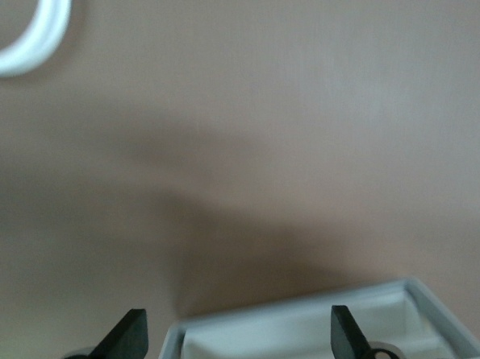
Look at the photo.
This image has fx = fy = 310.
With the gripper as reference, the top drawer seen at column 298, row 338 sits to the right.
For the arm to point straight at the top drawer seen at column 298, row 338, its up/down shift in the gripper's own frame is 11.0 cm down.
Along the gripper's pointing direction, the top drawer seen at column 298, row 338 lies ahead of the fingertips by 17.0 cm.
